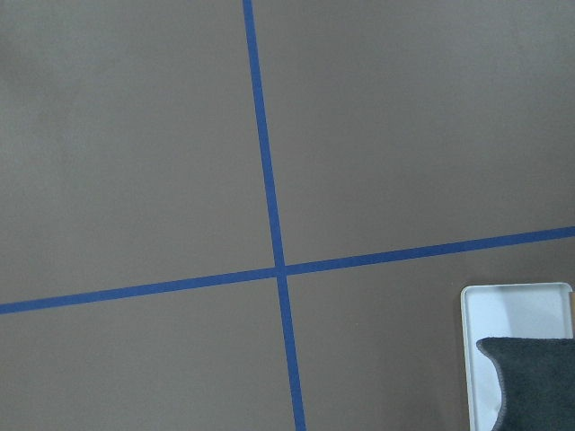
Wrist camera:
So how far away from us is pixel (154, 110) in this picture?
0.444 m.
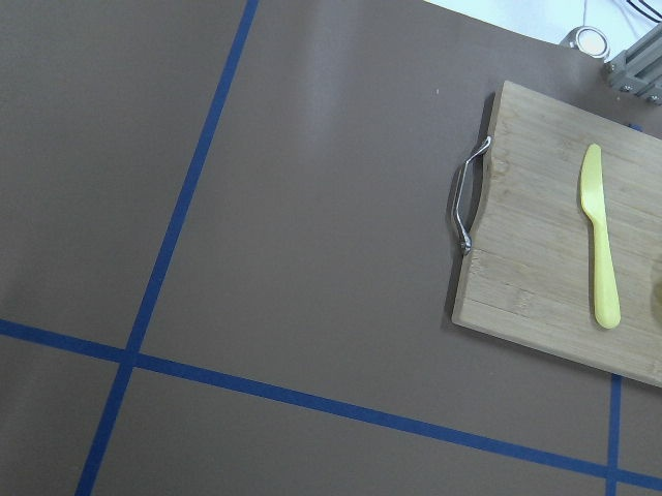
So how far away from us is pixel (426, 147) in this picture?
0.440 m.
